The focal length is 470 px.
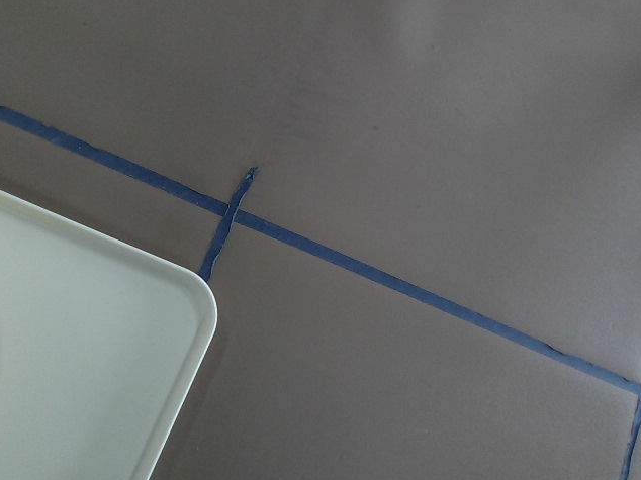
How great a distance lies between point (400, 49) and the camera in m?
0.391

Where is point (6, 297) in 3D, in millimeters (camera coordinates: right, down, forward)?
(-198, 36, 295)

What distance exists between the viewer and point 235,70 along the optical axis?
35.2 cm

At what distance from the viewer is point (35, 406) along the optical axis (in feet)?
0.961

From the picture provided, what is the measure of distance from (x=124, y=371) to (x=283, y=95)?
0.745ft

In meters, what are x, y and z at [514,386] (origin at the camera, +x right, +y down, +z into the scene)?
(0.160, 0.122, 0.389)

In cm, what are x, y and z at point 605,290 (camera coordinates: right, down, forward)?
(25.7, 4.6, 42.4)

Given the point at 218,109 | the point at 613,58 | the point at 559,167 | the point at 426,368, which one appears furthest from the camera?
the point at 613,58

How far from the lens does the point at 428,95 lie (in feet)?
1.293

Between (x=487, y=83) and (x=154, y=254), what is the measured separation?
311mm

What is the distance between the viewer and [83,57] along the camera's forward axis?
1.062 feet

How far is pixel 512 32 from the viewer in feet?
1.389

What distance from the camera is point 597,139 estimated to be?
438mm

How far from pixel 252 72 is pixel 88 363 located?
23.5 cm

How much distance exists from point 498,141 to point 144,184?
29.3 centimetres

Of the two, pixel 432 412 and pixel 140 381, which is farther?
pixel 432 412

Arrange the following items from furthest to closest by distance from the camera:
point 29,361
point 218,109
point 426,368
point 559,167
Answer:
point 559,167, point 426,368, point 218,109, point 29,361

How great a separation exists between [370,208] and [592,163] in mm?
226

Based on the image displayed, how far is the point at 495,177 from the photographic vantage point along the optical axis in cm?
40.4

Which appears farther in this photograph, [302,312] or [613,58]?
[613,58]

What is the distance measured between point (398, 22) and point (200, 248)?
247mm

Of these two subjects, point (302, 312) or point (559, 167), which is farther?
point (559, 167)

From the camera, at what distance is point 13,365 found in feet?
0.958
